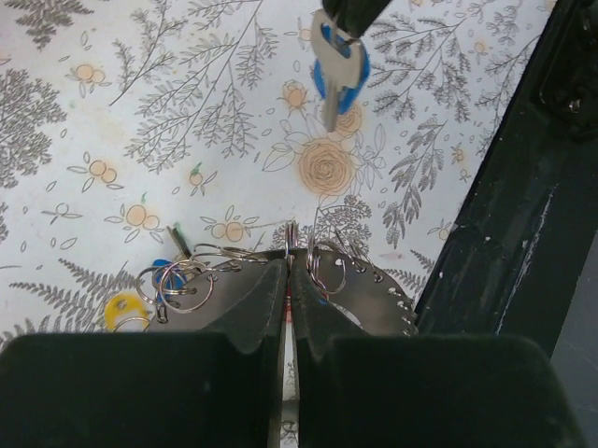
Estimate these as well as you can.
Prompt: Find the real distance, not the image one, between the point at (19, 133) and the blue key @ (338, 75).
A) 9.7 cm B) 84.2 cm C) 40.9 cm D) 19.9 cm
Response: D

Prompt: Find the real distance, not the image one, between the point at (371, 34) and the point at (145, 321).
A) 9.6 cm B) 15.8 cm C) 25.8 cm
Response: C

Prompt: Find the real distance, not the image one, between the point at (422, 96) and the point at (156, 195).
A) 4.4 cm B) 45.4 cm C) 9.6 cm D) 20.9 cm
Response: D

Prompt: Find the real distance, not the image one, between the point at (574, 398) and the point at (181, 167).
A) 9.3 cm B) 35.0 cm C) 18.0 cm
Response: B

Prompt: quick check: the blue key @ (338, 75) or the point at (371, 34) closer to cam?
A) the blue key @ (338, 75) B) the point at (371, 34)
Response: A

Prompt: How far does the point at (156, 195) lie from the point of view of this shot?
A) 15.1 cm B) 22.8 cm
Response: B

